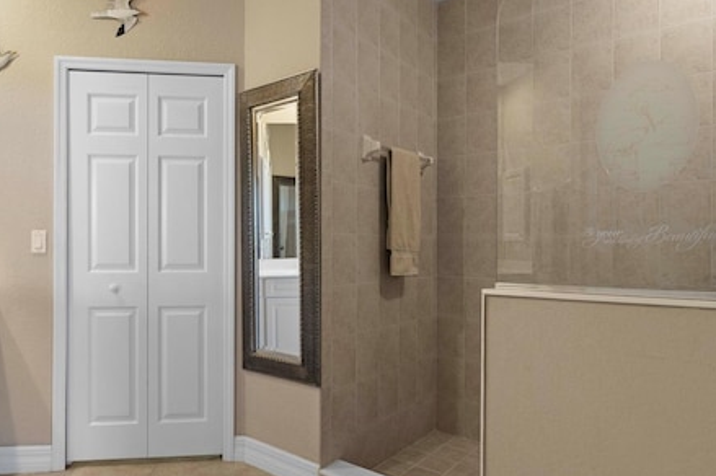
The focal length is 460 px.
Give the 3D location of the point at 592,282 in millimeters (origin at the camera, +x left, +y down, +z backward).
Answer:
(-771, 149, -1572)

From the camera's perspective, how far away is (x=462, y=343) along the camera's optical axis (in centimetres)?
302

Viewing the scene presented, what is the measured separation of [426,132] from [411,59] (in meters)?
0.46

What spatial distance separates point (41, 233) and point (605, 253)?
8.41ft

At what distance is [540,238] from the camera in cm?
167

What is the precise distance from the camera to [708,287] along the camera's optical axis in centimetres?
139

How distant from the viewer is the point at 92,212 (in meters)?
2.37

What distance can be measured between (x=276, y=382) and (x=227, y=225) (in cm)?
87

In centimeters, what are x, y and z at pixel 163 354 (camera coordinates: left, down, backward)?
(105, 63, -244)

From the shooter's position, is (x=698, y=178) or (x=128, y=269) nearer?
(x=698, y=178)

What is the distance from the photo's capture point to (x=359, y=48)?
2450 millimetres

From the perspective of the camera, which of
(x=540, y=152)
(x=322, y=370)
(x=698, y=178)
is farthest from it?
(x=322, y=370)

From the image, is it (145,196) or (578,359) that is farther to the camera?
(145,196)

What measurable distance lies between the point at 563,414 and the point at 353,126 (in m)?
1.59

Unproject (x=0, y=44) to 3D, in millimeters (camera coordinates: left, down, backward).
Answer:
(1846, -997, -2300)

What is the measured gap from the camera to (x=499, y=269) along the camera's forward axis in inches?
69.4

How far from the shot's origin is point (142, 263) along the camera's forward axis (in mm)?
2417

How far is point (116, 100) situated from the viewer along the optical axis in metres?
2.40

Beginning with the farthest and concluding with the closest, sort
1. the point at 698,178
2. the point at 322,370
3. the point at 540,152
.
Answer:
1. the point at 322,370
2. the point at 540,152
3. the point at 698,178

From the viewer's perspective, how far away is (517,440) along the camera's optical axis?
1684 mm

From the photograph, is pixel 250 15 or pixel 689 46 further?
pixel 250 15

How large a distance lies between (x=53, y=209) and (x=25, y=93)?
2.01 feet

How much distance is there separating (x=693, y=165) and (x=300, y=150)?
1.54 m
